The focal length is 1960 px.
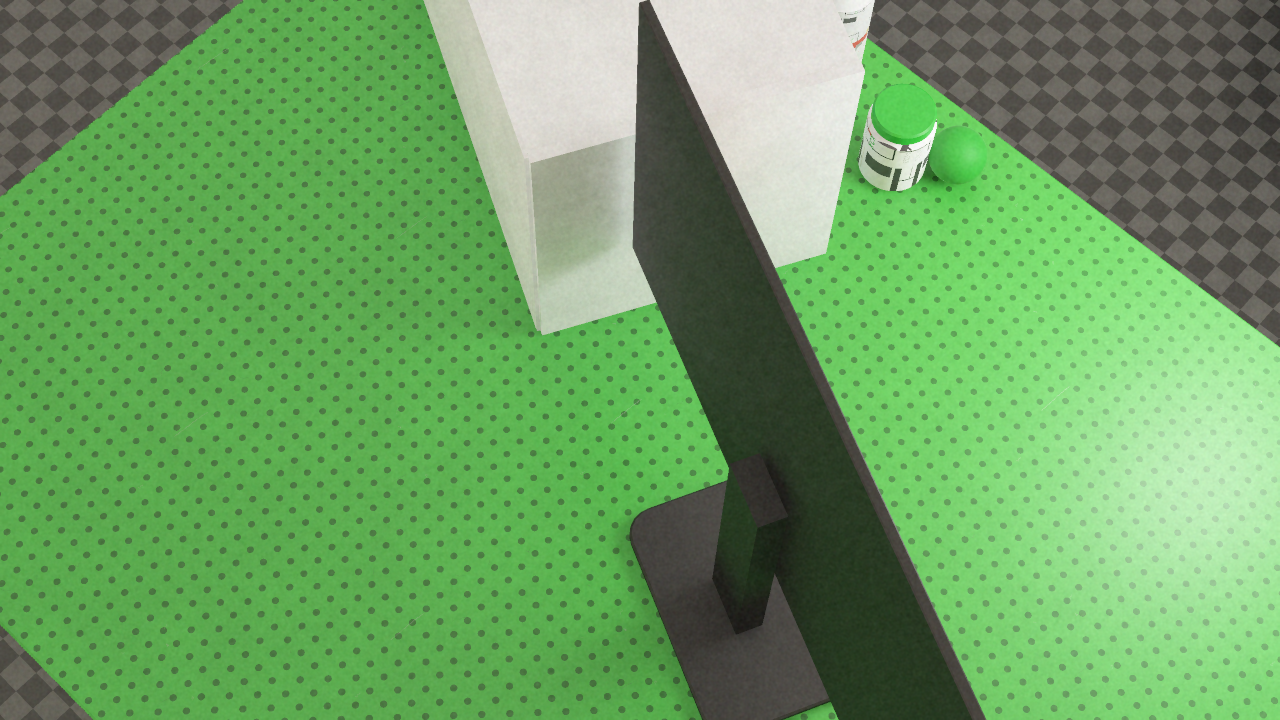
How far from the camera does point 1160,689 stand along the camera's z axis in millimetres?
1705

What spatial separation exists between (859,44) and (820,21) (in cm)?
31.4

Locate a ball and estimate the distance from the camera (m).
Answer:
[958,155], 1.870 m

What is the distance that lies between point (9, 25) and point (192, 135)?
3.905ft

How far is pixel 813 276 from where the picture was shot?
187.2 cm

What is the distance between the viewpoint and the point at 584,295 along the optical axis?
70.67 inches

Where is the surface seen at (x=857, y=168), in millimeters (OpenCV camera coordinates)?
(213, -188, 1923)

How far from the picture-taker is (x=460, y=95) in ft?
6.264

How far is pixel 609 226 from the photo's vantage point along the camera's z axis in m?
1.692

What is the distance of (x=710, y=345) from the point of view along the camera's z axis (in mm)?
1542

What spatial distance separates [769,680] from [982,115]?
1442 millimetres

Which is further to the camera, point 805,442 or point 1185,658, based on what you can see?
point 1185,658

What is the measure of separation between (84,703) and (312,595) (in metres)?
0.212

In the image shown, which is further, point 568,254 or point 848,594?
point 568,254

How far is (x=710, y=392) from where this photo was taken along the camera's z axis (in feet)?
5.260

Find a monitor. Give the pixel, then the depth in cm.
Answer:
(785, 474), 143.9 cm

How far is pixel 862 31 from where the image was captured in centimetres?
190.4

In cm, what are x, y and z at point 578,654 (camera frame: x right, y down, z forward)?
(-5.4, 25.7, 171.0)

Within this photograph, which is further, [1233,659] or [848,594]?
[1233,659]
